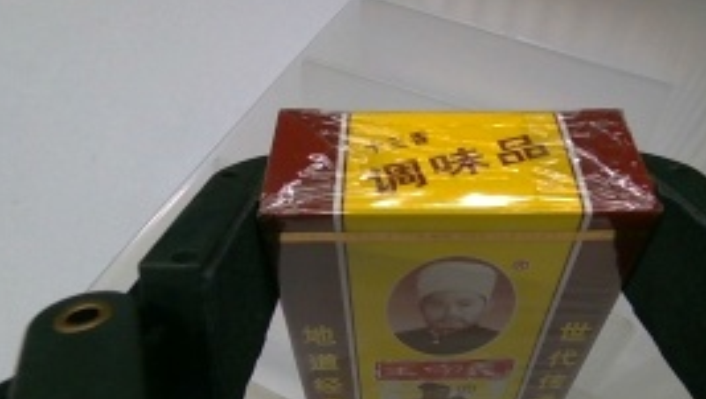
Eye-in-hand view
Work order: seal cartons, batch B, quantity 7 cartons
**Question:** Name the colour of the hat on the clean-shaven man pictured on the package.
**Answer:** White, but the man has a beard.

**Question:** Figure out whether the point at (514, 175) or the point at (93, 14) is nearer the camera. Tell me briefly.
**Answer:** Going with the point at (514, 175).

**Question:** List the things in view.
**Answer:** A printed box, gripper jaws, a clear plastic sheet or container

**Question:** How much is the distance from the point at (122, 70) to the yellow box located at (456, 273) (centimeters)? Tell me briefly.
**Answer:** I get 26.4 centimeters.

**Question:** What's the depth to the yellow box located at (456, 273) (centimeters)? Tell me briefly.
**Answer:** Depth: 8.1 centimeters.

**Question:** From this vantage point, how far off is the point at (122, 70) (centimeters)? Tell me briefly.
**Answer:** Depth: 29.7 centimeters.

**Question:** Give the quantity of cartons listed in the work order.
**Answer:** The work order lists 7 cartons.

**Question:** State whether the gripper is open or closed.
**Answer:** The gripper is closed around a box.

